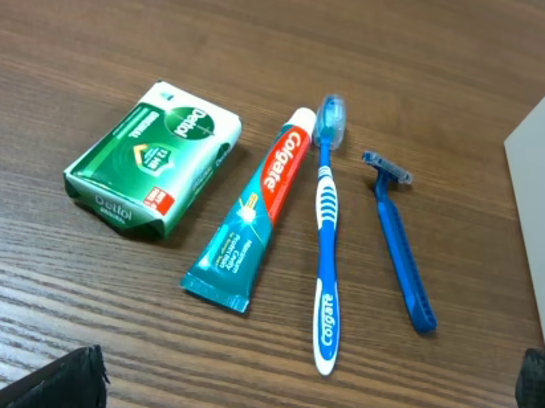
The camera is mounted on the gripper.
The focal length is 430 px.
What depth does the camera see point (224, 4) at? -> 0.377 meters
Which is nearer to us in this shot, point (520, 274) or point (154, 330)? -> point (154, 330)
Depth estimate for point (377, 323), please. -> 0.228 meters
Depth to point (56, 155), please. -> 0.252 meters
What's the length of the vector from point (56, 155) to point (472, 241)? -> 0.260 meters
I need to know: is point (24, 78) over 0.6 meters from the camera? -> no
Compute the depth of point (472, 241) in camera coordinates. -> 0.276 meters
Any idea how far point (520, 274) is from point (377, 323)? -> 0.115 meters
